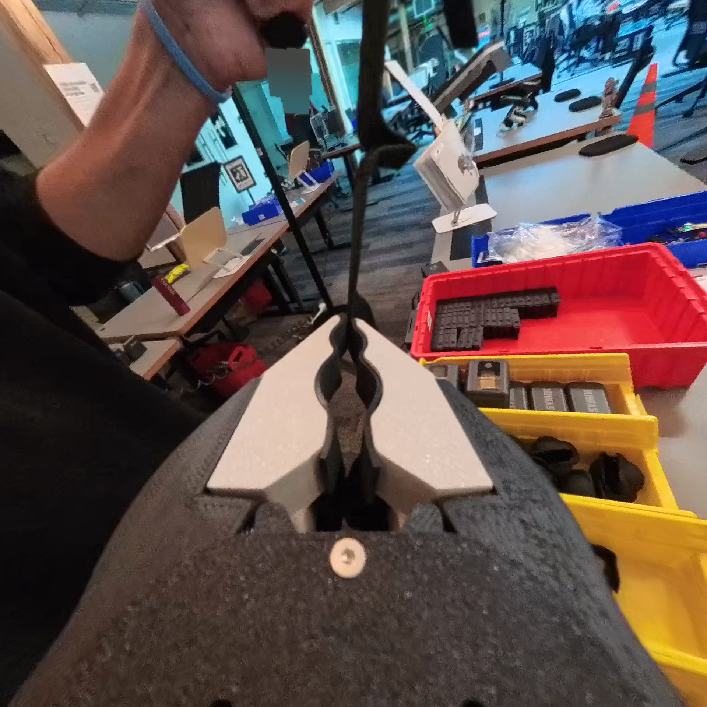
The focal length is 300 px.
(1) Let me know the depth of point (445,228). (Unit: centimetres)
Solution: 118.8 centimetres.
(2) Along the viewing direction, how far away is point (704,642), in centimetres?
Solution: 27.0 centimetres.
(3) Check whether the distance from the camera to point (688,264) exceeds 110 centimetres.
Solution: No.
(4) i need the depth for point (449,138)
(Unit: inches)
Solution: 36.3 inches.
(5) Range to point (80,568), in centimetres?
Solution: 20.5 centimetres.
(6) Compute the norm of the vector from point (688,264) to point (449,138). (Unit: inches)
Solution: 27.4 inches.
